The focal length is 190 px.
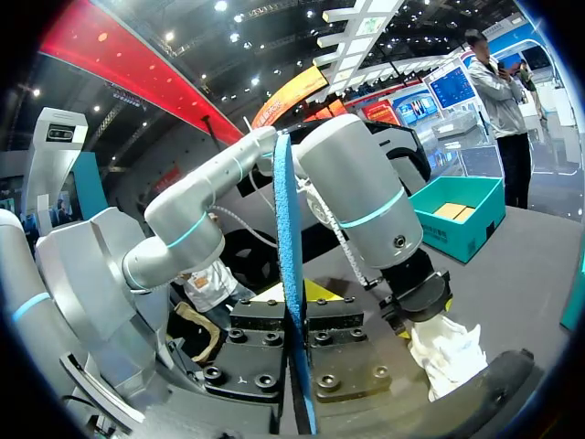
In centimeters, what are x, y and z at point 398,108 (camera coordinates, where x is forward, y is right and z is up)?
(547.0, 356.0, 359.6)

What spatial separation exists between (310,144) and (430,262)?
22.3 centimetres

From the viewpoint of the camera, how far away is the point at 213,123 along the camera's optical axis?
18.081 ft

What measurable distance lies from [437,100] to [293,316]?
26.634 feet

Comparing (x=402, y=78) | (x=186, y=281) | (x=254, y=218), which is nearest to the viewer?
(x=186, y=281)

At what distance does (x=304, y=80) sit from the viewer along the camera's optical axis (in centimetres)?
539.7

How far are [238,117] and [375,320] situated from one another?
6.85m

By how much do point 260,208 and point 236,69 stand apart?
459.9cm

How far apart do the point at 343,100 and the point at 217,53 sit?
447.6 centimetres

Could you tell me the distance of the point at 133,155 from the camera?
15.688 ft

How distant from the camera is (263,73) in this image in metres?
4.97

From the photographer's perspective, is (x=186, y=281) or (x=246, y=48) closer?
(x=186, y=281)

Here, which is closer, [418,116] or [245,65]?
[245,65]

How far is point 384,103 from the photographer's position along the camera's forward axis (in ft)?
18.63

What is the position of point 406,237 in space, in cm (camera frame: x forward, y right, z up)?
(19.7, 12.6, -3.1)

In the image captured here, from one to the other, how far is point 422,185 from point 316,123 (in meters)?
2.05

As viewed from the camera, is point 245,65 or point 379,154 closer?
point 379,154

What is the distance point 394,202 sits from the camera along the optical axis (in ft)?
0.63

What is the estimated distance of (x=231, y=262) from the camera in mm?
2659

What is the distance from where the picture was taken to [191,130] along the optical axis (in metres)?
5.46

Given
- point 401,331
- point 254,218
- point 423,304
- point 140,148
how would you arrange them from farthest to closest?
point 140,148 > point 254,218 > point 401,331 > point 423,304

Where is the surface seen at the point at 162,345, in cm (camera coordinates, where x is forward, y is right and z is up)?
(35.2, -38.6, -38.6)

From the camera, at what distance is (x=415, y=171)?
0.78m
